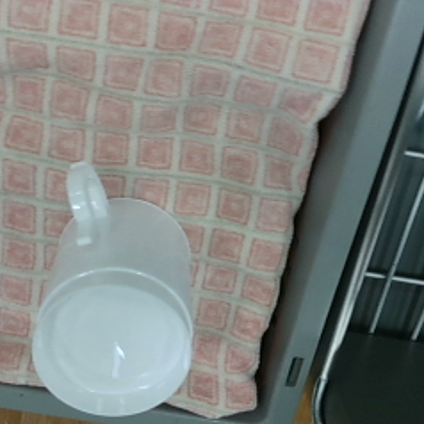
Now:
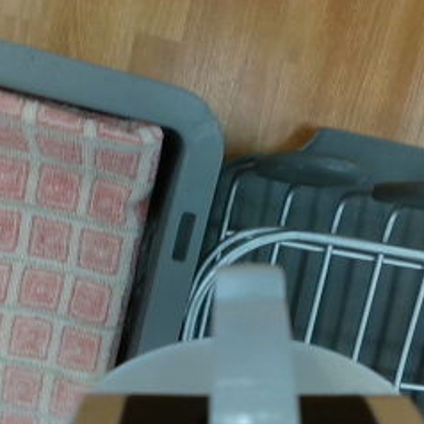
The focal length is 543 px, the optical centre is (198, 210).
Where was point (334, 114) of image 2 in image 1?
out of view
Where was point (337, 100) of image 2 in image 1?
out of view
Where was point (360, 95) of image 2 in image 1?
out of view
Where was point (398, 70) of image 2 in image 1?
out of view
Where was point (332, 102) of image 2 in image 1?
out of view
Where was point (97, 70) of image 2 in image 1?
out of view
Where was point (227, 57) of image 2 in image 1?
out of view
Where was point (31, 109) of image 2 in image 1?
out of view
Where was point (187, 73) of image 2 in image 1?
out of view
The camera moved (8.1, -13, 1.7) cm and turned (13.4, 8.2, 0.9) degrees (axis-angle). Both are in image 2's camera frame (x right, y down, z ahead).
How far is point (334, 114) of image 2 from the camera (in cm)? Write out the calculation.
Match in image 1: out of view, so can't triangulate
Estimated depth ≈ 34.1 cm
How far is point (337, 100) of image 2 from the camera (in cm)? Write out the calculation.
Match in image 1: out of view, so can't triangulate
Estimated depth ≈ 34.0 cm
